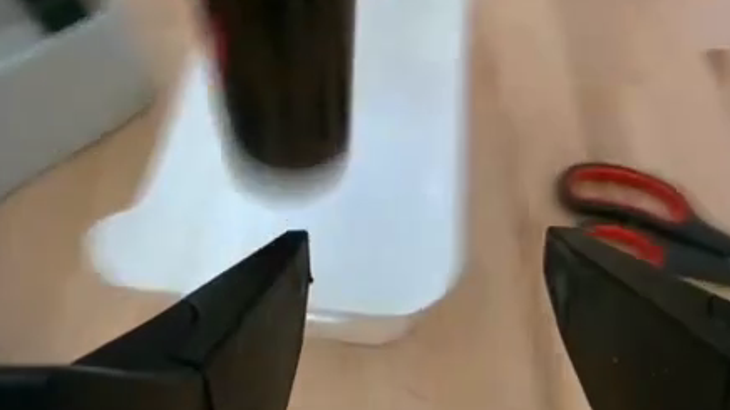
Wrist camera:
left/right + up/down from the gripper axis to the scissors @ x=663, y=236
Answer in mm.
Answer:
right 141, down 83
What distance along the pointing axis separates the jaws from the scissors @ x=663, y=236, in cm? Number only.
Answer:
15.3
